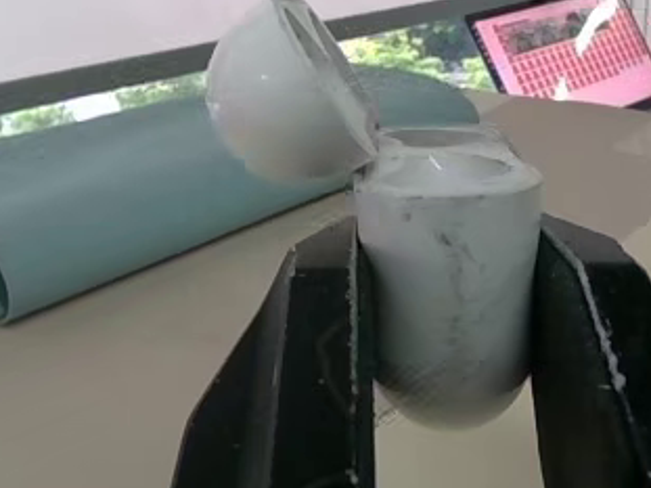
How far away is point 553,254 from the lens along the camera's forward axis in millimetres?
81

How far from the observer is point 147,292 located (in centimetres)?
43.1

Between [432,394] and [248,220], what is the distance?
40.9 cm

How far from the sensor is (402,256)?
0.263ft

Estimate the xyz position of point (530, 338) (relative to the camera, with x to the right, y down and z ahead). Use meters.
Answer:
(0.022, 0.010, 0.087)

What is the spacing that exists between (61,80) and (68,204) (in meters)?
0.392

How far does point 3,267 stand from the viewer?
1.290 feet

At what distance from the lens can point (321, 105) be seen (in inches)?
3.04

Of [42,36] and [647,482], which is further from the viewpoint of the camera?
[42,36]

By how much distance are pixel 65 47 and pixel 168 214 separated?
1.308 ft

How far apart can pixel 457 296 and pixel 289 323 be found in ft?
0.058

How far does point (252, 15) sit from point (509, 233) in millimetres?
33

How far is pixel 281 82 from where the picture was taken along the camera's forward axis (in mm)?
78

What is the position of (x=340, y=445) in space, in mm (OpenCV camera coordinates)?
(1, 15, 62)

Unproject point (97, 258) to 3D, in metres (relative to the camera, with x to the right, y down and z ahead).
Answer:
(-0.114, 0.007, 0.425)

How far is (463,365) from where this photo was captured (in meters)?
0.083

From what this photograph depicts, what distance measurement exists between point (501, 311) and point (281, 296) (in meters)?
0.022

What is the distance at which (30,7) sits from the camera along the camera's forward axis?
2.458ft

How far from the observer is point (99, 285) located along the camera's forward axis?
0.440 meters
